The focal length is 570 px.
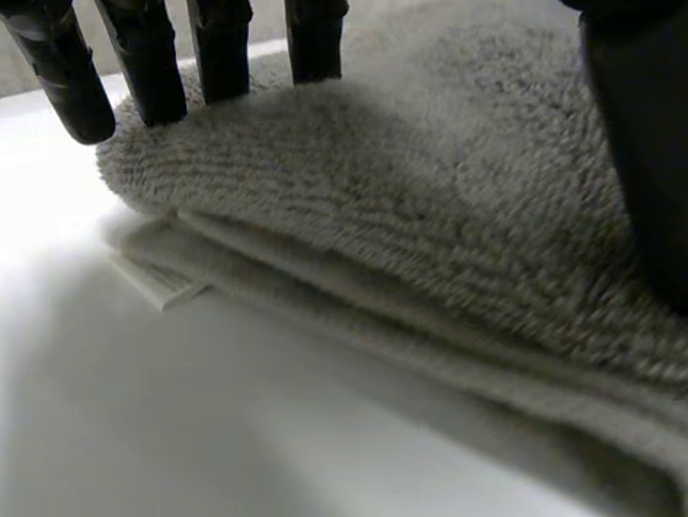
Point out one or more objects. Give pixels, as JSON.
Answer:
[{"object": "towel", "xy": [444, 255]}]

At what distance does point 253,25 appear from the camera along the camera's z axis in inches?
28.21

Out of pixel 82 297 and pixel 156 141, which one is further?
pixel 82 297

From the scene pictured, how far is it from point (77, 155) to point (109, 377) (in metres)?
0.26

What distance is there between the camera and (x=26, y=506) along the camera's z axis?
0.628 feet

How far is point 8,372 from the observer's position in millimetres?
246

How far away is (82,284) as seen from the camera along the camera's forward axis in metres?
0.30

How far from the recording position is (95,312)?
0.28 metres

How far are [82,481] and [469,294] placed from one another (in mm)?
155

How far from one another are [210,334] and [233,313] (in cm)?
1.7

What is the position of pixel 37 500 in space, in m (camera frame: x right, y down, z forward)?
(-0.109, 0.086, 0.194)

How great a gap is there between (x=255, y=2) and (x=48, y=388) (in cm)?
59.9

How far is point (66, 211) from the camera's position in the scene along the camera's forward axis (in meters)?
0.37

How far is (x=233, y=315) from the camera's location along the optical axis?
278mm

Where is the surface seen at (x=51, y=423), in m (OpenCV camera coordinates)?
(-0.118, 0.066, 0.222)

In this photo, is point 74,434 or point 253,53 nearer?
point 74,434

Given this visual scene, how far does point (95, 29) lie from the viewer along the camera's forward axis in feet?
2.00

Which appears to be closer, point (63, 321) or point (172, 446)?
point (172, 446)
